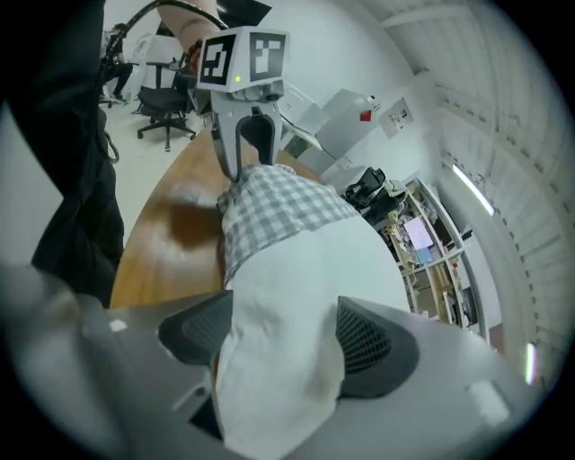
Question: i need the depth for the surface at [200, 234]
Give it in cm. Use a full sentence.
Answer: Measured from the camera, the surface at [200, 234] is 21.0 centimeters away.

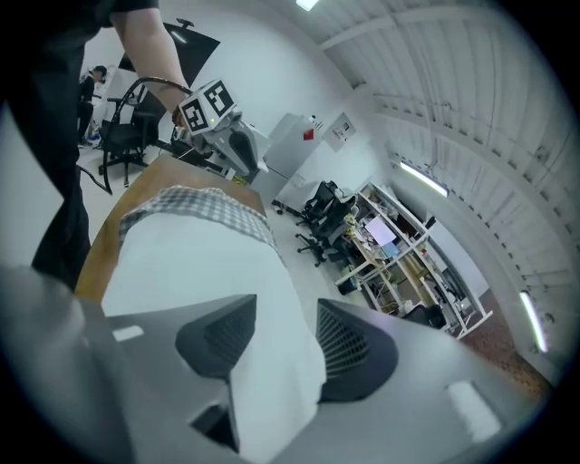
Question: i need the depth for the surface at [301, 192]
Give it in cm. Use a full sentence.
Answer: Measured from the camera, the surface at [301, 192] is 252.5 centimeters away.

